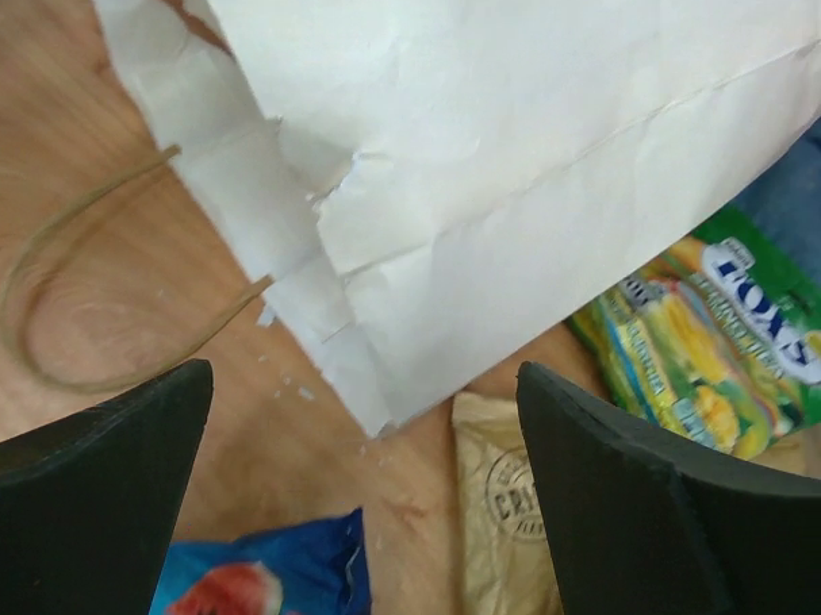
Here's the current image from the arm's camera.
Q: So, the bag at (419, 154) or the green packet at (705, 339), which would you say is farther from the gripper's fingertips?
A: The green packet.
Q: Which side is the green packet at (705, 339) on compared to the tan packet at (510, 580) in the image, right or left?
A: Right.
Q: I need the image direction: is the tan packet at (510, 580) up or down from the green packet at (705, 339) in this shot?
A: Down.
